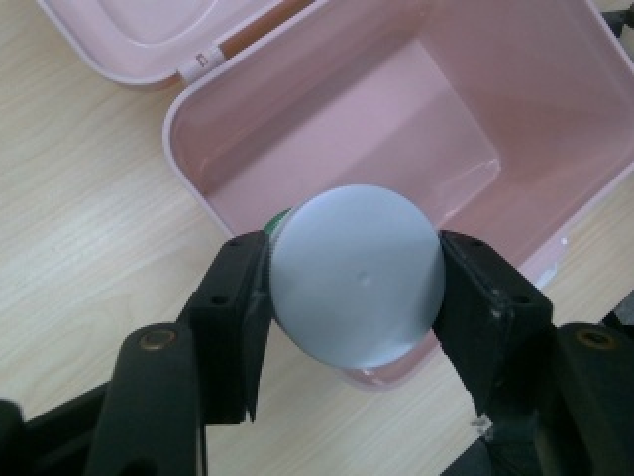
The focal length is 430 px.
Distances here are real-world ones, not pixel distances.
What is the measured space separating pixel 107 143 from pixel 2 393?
174 mm

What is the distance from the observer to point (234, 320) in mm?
72

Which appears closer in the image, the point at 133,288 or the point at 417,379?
the point at 133,288

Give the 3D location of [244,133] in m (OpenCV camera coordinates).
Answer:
(-0.051, -0.073, 0.300)

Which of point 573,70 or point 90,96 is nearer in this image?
point 573,70

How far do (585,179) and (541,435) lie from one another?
0.214m

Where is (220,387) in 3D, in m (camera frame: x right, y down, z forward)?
(-0.017, 0.026, 0.075)

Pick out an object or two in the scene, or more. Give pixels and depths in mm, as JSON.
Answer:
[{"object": "round grey lid", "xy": [357, 286], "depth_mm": 93}]

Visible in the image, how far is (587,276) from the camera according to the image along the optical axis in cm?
36.8

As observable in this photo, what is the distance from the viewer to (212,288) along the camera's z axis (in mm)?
78

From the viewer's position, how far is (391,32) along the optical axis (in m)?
0.326

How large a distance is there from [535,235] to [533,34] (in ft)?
0.398

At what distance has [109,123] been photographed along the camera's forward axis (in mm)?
287

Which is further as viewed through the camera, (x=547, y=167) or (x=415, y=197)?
(x=415, y=197)

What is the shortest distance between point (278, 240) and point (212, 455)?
0.262 m

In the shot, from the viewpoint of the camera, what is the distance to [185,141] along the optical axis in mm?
211

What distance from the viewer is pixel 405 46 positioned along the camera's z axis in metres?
0.329

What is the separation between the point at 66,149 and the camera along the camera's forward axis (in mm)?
280
